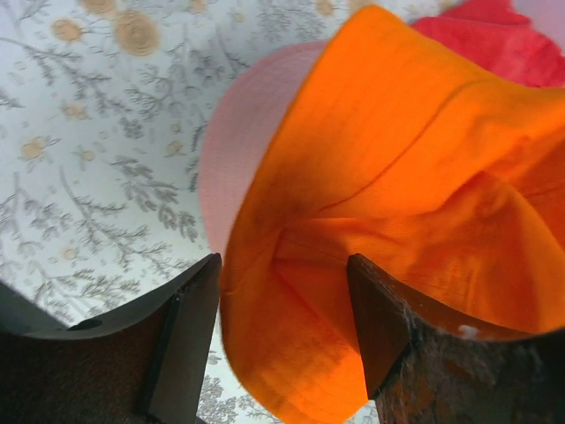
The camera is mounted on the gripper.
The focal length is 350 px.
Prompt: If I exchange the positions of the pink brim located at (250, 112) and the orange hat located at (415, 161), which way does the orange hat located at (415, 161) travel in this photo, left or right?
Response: left

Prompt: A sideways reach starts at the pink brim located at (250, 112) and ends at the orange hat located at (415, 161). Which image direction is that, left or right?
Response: right

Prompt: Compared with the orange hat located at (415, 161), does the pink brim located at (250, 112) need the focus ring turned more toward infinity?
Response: yes

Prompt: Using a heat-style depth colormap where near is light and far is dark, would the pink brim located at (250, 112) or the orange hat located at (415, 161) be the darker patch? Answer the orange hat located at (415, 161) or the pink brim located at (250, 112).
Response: the pink brim

